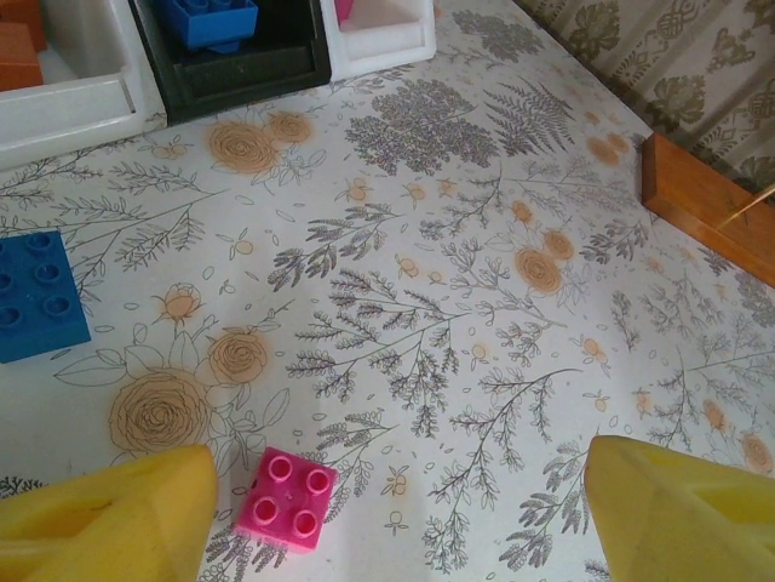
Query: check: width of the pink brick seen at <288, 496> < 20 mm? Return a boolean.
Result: False
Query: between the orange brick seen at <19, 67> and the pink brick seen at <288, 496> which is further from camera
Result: orange brick
